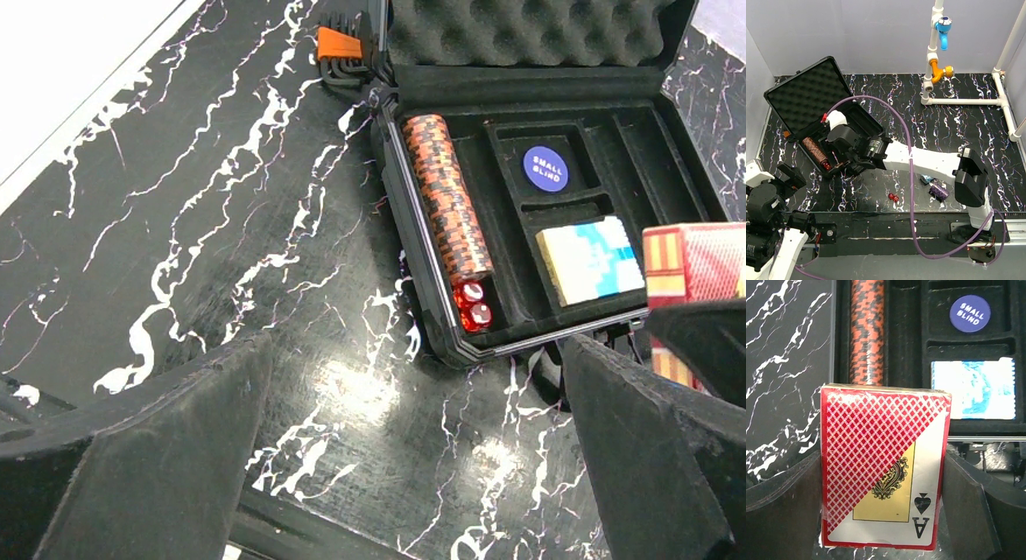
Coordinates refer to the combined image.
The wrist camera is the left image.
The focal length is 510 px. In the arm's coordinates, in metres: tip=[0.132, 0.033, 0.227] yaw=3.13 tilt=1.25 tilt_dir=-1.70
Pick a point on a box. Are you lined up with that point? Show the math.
Box: pixel (702, 263)
Where the gripper would land if it went straight down: (308, 416)
Gap right in the image ≈ 0.148 m
Gap up in the image ≈ 0.056 m
Image right, in the arm's axes = (cos(yaw), sin(yaw)) = (cos(3.13), sin(3.13)) = (-1.000, 0.012)
Image up, in the arm's axes = (-sin(yaw), cos(yaw)) = (-0.012, -1.000)
Move = gap right × image right + gap up × image up = 0.148 × (-1.000, 0.012) + 0.056 × (-0.012, -1.000) = (-0.149, -0.054) m
New position = tip + move = (0.132, 0.033) + (-0.149, -0.054) = (-0.017, -0.021) m
Distance to move = √((-0.149)² + (-0.054)²) = 0.158 m
Lined up (within 0.02 m)? 0.158 ≥ 0.02, so no
